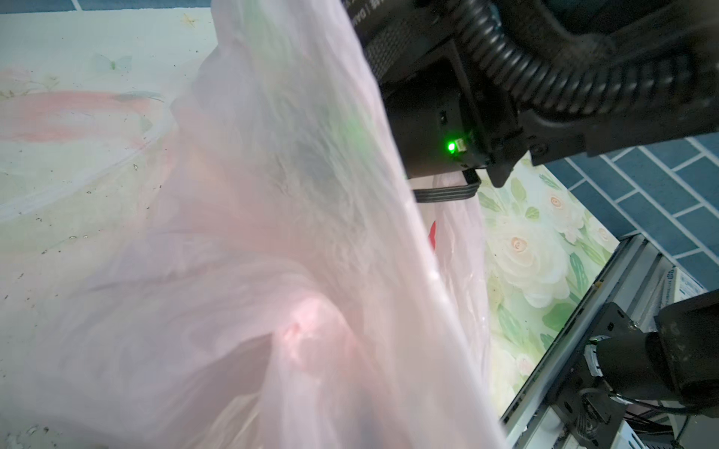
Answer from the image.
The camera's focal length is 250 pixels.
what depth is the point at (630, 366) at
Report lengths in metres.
0.271 m
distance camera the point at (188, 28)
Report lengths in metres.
0.389 m
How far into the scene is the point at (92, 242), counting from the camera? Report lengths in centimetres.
23.4 cm
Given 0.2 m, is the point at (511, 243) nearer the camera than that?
No
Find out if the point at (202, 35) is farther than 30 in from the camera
No
